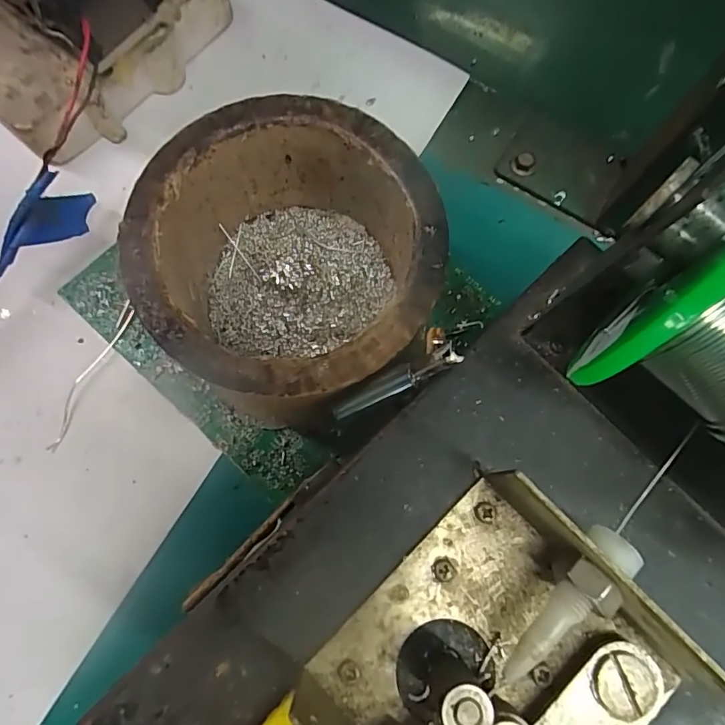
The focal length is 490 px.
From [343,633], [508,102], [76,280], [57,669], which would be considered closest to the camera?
[343,633]

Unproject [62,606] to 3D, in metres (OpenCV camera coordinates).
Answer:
(-0.105, 0.085, 0.172)

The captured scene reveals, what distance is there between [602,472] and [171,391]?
153 millimetres

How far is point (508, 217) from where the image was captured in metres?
0.216

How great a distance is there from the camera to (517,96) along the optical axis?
233 mm

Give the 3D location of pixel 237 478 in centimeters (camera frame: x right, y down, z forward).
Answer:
(-4.7, 4.4, 18.6)

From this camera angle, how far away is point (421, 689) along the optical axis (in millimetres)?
110

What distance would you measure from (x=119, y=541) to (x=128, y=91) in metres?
0.188

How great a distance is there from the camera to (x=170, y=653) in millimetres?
112

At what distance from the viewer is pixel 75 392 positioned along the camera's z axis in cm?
19.2

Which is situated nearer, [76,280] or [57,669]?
[57,669]

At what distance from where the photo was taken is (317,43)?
0.775ft

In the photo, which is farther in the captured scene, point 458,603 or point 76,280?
point 76,280

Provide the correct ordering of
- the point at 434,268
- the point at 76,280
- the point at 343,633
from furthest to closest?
the point at 76,280, the point at 434,268, the point at 343,633

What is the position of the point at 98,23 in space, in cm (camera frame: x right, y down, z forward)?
(-10.1, -13.0, 18.9)

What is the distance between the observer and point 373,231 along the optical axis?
19.5 centimetres

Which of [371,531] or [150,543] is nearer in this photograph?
[371,531]

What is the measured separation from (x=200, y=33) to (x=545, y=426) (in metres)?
0.227

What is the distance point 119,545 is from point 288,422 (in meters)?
0.075

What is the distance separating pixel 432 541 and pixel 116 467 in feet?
0.422

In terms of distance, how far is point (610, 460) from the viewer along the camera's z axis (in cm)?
12.5

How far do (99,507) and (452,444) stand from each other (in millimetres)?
137

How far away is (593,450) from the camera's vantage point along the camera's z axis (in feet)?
0.411
